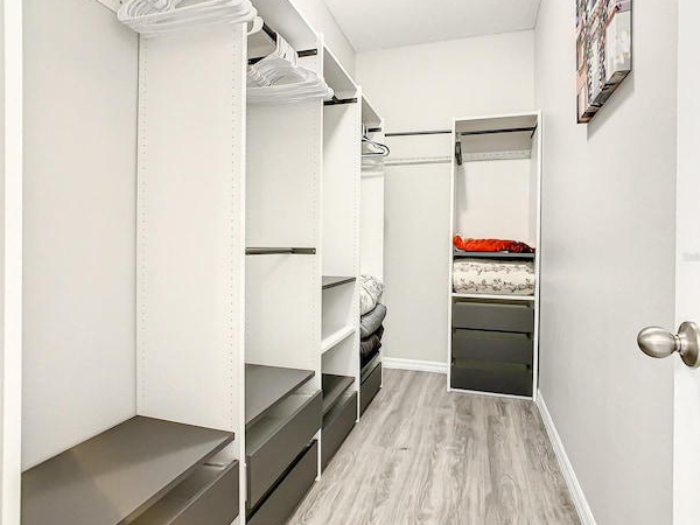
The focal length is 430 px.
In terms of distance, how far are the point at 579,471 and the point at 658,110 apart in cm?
141

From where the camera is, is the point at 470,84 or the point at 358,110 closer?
the point at 358,110

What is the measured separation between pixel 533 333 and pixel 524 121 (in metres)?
1.46

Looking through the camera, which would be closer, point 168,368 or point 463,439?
point 168,368

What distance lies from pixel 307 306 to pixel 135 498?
1035mm

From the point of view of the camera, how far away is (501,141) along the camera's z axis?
10.8ft

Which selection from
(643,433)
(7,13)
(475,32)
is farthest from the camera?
(475,32)

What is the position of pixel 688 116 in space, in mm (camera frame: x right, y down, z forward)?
(464, -201, 588)

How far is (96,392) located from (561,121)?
7.44 feet

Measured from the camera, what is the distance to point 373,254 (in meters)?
3.16

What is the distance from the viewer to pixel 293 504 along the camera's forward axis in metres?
1.68

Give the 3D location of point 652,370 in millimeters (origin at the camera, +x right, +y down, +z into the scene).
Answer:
(729, 260, 1043)

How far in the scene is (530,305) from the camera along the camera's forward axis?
2.93m

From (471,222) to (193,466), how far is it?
2.86 metres

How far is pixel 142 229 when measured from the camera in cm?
144

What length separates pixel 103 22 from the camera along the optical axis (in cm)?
132

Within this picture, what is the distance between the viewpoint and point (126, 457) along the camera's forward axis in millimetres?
1193

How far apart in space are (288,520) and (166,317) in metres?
0.91

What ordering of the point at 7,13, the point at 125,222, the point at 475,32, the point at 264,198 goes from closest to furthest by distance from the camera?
the point at 7,13
the point at 125,222
the point at 264,198
the point at 475,32

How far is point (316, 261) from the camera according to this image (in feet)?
6.25

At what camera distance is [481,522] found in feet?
5.44

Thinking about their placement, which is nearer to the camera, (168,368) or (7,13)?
(7,13)

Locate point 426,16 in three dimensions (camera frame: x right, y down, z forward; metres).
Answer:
(0.56, -1.79, 3.14)
